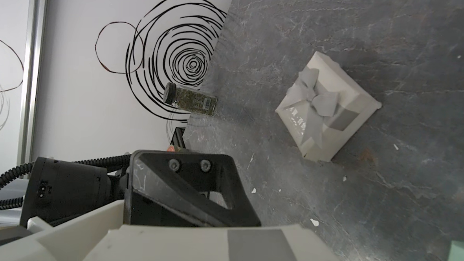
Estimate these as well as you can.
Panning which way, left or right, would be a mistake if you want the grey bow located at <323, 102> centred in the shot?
left
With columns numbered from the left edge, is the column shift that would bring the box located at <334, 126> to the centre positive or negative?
negative
